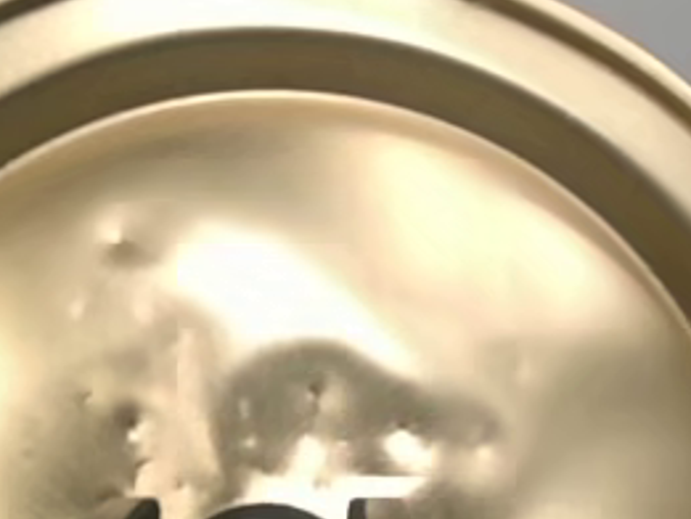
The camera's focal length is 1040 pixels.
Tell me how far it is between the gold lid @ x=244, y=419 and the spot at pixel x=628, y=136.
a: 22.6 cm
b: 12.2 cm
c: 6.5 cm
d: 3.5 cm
c: 6.5 cm
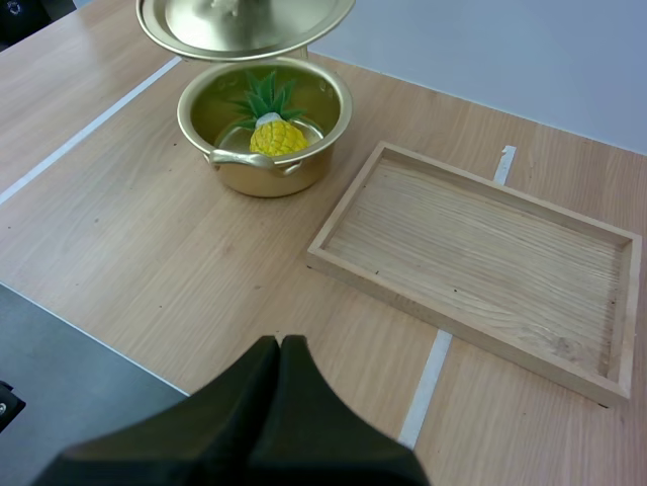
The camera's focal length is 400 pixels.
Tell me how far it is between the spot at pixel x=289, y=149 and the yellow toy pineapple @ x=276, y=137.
1.9 cm
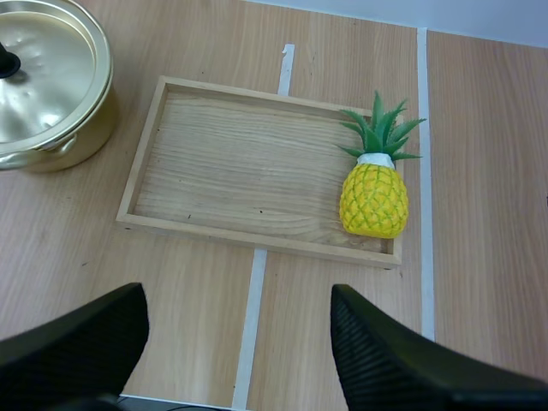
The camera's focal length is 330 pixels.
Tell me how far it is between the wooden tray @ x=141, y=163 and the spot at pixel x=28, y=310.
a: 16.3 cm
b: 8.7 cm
a: 16.3 cm
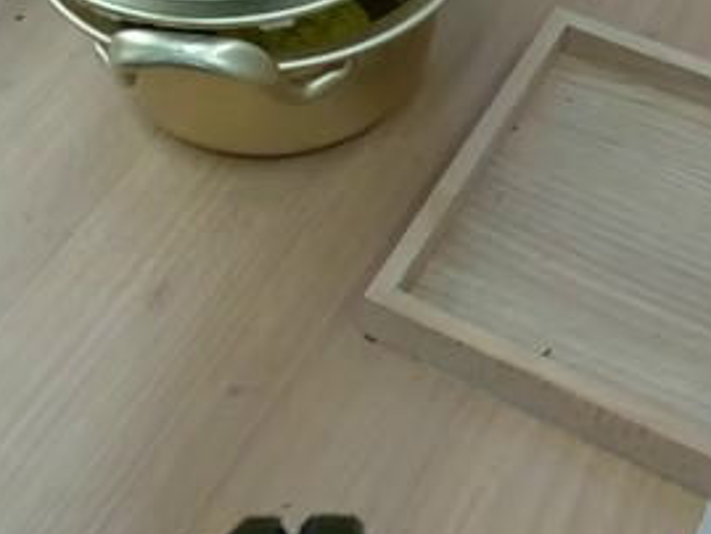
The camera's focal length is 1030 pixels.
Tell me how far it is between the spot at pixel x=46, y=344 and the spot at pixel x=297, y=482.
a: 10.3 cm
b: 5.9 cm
a: 10.3 cm
